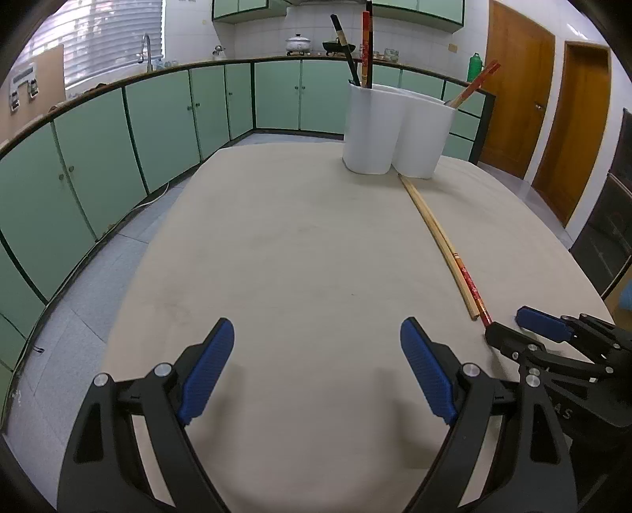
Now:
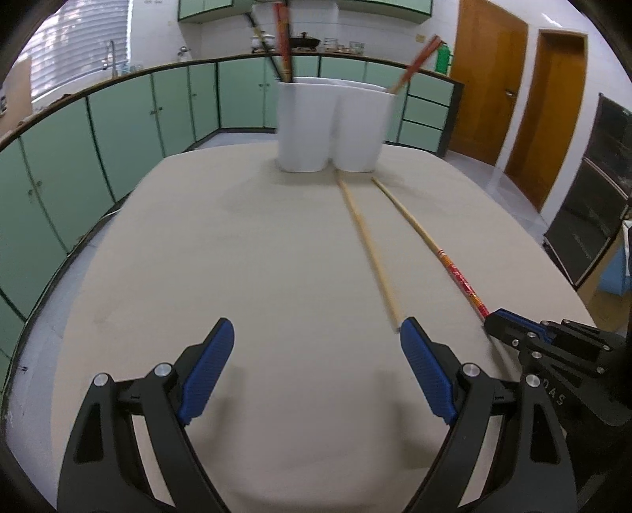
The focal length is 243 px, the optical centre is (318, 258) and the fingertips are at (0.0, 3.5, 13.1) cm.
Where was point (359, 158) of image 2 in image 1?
[419, 165]
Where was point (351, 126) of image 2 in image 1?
[415, 135]
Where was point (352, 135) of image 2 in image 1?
[415, 143]
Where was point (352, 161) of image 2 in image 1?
[412, 167]
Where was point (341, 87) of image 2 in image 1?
[408, 97]
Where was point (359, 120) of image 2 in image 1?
[423, 130]
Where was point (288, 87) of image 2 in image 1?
[364, 93]
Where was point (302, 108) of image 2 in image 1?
[376, 114]
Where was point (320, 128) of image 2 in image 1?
[389, 135]
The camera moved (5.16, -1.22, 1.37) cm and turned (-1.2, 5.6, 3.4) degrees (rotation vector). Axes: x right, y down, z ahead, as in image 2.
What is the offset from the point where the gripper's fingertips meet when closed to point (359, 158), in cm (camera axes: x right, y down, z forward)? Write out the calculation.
Same point in image 1: (419, 165)
Lens distortion: too large to triangulate
Depth ≈ 30.3 cm
Right of the camera ≈ 5.4 cm
Down from the camera ≈ -13.4 cm
Offset = (right, down, depth) − fingertips = (5.4, -13.4, 30.3) − (0.0, 3.5, 13.1) = (5.4, -16.9, 17.2) cm
Between the fingers? no
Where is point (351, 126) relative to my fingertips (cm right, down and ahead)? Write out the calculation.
Same point in image 1: (415, 135)
Lens distortion: too large to triangulate
Depth ≈ 26.8 cm
Right of the camera ≈ 4.0 cm
Down from the camera ≈ -16.4 cm
Offset = (right, down, depth) − fingertips = (4.0, -16.4, 26.8) − (0.0, 3.5, 13.1) = (4.0, -19.9, 13.7) cm
Between the fingers? no
